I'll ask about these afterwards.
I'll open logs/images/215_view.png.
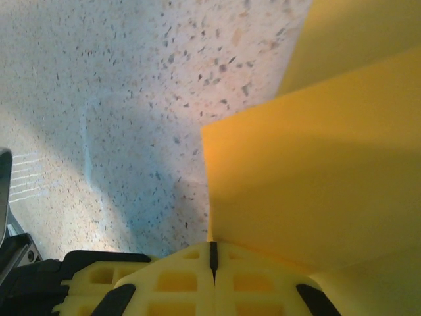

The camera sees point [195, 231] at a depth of 12 cm.
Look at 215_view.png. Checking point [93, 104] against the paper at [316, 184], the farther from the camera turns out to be point [93, 104].
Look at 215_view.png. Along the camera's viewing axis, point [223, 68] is 9 cm out.
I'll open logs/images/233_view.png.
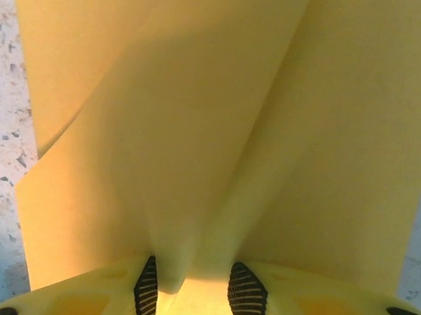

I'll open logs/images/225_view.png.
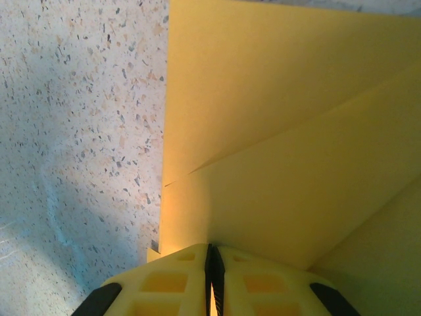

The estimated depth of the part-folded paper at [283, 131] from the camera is 7 cm.
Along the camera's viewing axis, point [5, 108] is 17 cm out.
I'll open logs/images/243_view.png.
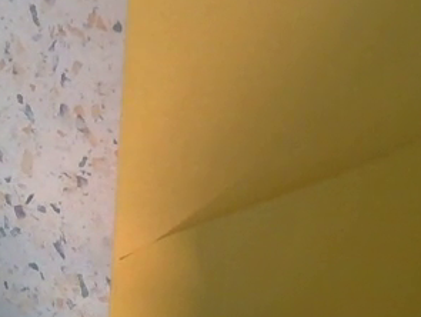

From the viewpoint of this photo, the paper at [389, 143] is 7 cm away.
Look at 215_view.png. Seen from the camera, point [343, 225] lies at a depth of 8 cm.
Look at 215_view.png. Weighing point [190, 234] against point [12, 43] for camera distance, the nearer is point [190, 234].
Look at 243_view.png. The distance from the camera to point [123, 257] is 10 cm.
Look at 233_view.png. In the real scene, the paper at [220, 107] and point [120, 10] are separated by 3 cm, point to point.
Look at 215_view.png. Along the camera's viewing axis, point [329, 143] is 7 cm out.
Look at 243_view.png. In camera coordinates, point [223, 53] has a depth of 8 cm.
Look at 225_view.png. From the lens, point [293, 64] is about 6 cm away.
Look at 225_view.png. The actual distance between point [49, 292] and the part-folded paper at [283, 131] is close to 26 cm.
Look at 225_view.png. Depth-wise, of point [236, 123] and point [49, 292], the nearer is point [236, 123].
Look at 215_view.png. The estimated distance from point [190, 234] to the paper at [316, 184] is 7 cm.
